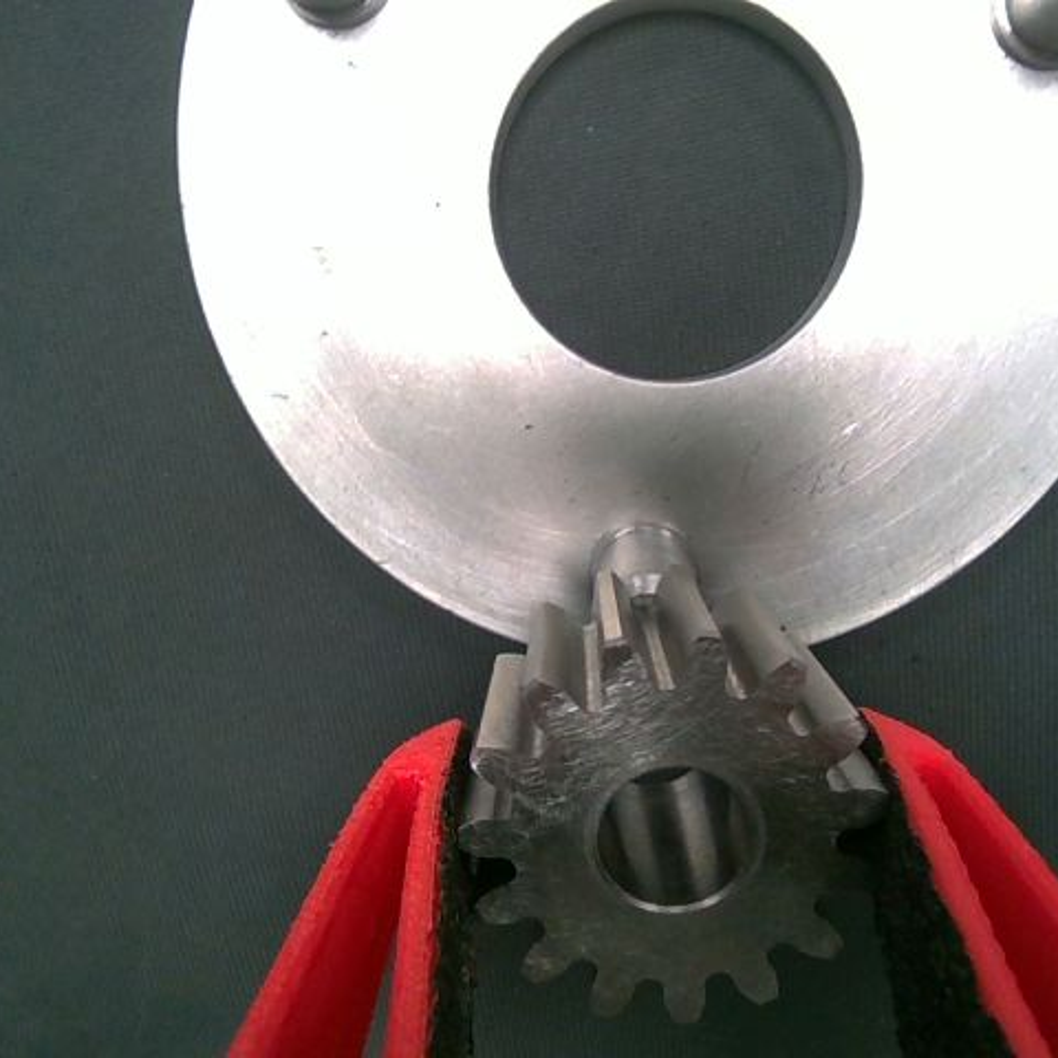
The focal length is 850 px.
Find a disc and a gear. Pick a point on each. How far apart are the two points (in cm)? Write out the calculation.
Disc: pixel (843, 468), depth ≈ 12.3 cm
Gear: pixel (666, 871), depth ≈ 8.5 cm
Difference across the image ≈ 5.3 cm
Depth difference = 12.3 - 8.5 = 3.8 cm
Distance = √(difference across the image² + depth difference²) = √(5.3² + 3.8²) = 6.5 cm
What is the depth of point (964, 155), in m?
0.112
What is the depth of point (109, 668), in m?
0.142
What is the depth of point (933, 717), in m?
0.140
